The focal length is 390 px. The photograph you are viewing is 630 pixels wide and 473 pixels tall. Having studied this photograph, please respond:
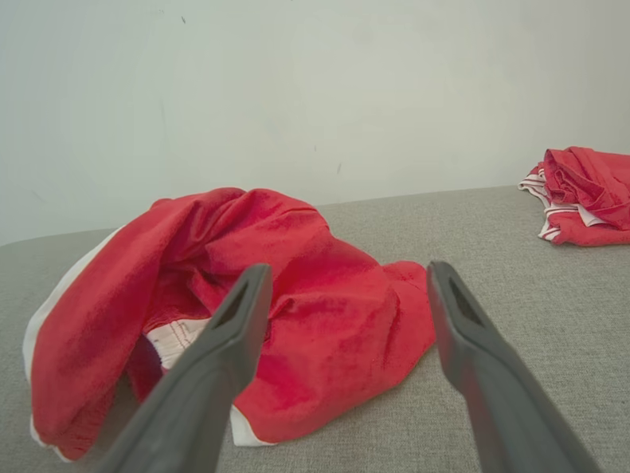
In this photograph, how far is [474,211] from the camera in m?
0.380

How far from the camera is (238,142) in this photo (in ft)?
2.171

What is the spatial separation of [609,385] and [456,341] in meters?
0.169

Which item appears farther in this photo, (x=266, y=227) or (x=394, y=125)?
(x=394, y=125)

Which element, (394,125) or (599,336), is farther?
(394,125)

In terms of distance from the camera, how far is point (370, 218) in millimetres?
411

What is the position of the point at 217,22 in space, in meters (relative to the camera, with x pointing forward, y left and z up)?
(0.594, 0.137, 0.306)

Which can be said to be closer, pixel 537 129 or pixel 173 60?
pixel 537 129

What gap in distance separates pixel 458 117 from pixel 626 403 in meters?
0.480

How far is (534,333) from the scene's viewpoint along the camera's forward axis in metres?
0.221

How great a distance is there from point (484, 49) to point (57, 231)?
0.834 metres

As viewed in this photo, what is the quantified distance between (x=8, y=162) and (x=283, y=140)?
0.533 m

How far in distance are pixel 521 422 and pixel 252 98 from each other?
630 millimetres

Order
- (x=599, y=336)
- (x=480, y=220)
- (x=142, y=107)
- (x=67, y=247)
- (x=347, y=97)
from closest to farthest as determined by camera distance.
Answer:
(x=599, y=336) → (x=480, y=220) → (x=67, y=247) → (x=347, y=97) → (x=142, y=107)

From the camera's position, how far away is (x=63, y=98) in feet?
2.295

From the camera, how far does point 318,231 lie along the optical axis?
9.07 inches

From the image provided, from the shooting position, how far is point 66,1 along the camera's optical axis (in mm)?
632

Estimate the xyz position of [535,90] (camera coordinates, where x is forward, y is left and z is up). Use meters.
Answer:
(0.530, -0.313, 0.209)

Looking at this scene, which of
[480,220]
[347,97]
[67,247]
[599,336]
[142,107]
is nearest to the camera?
[599,336]

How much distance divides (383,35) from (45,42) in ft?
1.739

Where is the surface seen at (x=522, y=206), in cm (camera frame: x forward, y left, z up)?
(37.6, -21.1, 3.2)

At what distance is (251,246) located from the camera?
0.224 meters

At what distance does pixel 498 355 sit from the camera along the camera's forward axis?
0.239ft
